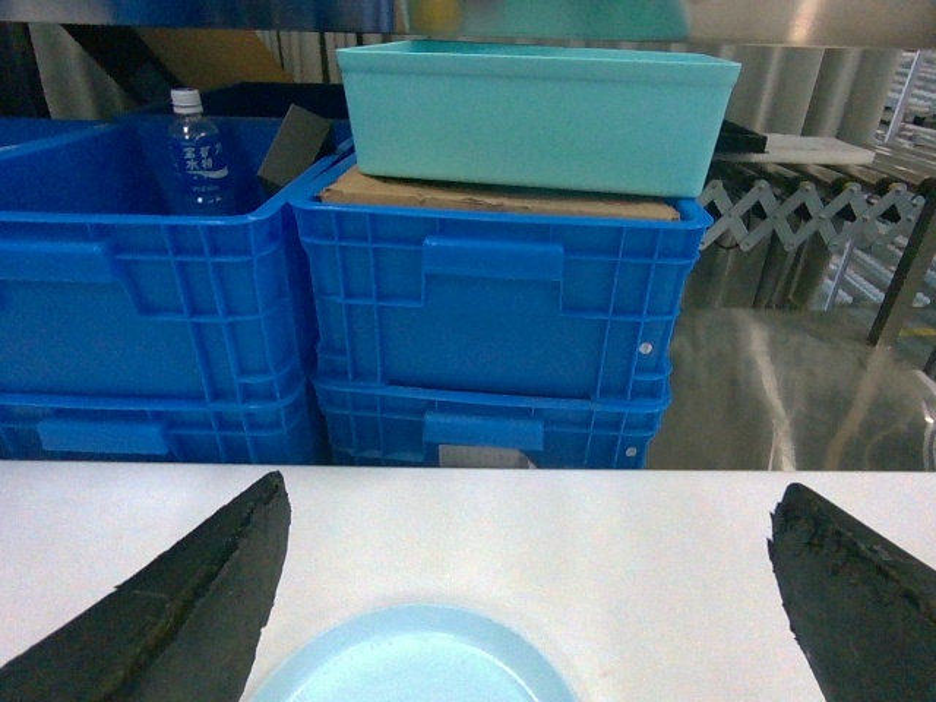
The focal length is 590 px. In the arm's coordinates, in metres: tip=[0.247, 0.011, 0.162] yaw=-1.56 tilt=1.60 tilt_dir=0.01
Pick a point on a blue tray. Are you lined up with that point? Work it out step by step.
Blue tray: pixel (416, 664)
Where the gripper would land, going straight down: below the image
Offset right in the image ~ -0.045 m
Offset up in the image ~ 0.140 m
Image right, in the arm's axes = (cos(yaw), sin(yaw)) = (cos(-1.56), sin(-1.56)) = (0.011, -1.000)
Image up, in the arm's axes = (-sin(yaw), cos(yaw)) = (1.000, 0.011)
Move = offset right * image right + offset up * image up = -0.045 * (0.011, -1.000) + 0.140 * (1.000, 0.011) = (0.140, 0.047) m
Goal = tip + move = (0.247, 0.011) + (0.140, 0.047) = (0.387, 0.058) m
Distance to move = sqrt(0.140**2 + 0.047**2) = 0.148 m
Lined up (within 0.02 m)? 0.148 >= 0.02, so no
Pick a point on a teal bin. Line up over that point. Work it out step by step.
Teal bin: pixel (534, 110)
Where the gripper would land, going straight down: below the image
Offset right in the image ~ 0.028 m
Offset up in the image ~ 0.430 m
Image right, in the arm's axes = (cos(yaw), sin(yaw)) = (cos(-1.56), sin(-1.56)) = (0.011, -1.000)
Image up, in the arm's axes = (-sin(yaw), cos(yaw)) = (1.000, 0.011)
Move = offset right * image right + offset up * image up = 0.028 * (0.011, -1.000) + 0.430 * (1.000, 0.011) = (0.430, -0.023) m
Goal = tip + move = (0.247, 0.011) + (0.430, -0.023) = (0.677, -0.012) m
Distance to move = sqrt(0.430**2 + (-0.023)**2) = 0.431 m
Lined up already (within 0.02 m)? 0.431 >= 0.02, so no
